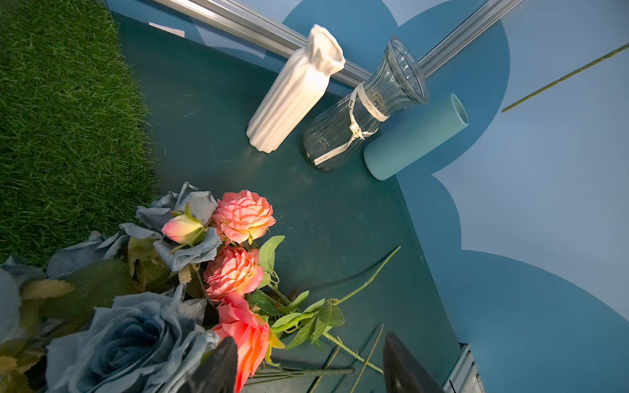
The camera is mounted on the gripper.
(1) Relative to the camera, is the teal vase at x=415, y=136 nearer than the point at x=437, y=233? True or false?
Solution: true
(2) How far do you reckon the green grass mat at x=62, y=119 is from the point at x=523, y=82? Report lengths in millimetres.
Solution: about 777 millimeters
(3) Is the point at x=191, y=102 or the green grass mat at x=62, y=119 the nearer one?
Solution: the green grass mat at x=62, y=119
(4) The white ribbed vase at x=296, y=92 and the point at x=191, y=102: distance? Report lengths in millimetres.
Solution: about 159 millimeters
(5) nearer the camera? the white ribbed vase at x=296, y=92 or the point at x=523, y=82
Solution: the white ribbed vase at x=296, y=92
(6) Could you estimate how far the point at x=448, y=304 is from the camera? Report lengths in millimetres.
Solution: about 641 millimeters
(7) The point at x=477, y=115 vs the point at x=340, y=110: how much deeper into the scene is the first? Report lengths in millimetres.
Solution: about 183 millimeters
